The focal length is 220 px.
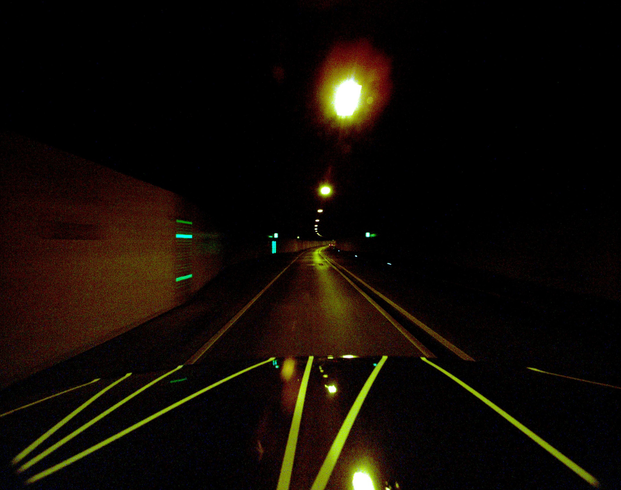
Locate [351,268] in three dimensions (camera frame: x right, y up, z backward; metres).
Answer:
(2.63, -1.36, -14.36)

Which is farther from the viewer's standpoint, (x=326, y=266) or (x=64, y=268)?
(x=326, y=266)

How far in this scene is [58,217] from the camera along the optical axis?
266 cm

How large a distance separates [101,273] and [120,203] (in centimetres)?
115

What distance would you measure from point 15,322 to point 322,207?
1783cm

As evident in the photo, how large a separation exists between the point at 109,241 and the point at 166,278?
1.51 metres

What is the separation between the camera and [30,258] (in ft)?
7.85

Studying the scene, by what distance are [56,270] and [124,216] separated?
1.24 metres

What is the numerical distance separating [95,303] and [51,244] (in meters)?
0.97

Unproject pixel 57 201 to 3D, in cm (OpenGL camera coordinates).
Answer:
(-310, 56, -265)

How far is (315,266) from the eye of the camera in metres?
16.3

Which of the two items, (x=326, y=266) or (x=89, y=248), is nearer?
(x=89, y=248)

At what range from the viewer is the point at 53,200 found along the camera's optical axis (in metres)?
2.60

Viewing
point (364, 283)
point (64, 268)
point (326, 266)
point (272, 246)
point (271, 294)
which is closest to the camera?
point (64, 268)

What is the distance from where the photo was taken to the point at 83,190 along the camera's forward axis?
295 cm

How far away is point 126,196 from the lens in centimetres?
365

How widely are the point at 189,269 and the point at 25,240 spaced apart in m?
3.52

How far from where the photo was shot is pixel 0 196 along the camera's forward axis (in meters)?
2.16

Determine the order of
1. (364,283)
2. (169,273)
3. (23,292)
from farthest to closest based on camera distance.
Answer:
(364,283), (169,273), (23,292)

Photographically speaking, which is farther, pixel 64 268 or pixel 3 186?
pixel 64 268

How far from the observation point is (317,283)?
915cm

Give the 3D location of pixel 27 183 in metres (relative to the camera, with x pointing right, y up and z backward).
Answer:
(-3.08, 0.69, -2.36)

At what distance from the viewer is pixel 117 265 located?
3.43 meters
